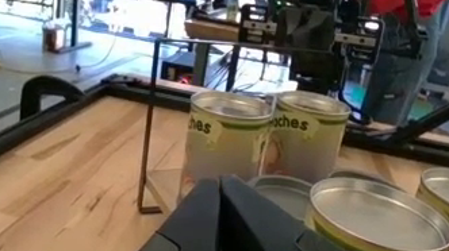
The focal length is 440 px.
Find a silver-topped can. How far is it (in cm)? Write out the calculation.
Pixel: (230, 116)
Opposite edges: (185, 143), (262, 152)
Size in the image = sqrt((262 - 185)^2 + (152 - 143)^2) = 78 px
Physical size: about 6.2 cm
Distance = focal length * physical size / size in the image = 440 * 6.2 / 78 = 35.0 cm
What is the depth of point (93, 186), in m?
0.489
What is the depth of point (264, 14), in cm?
60.2
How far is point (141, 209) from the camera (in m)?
0.456
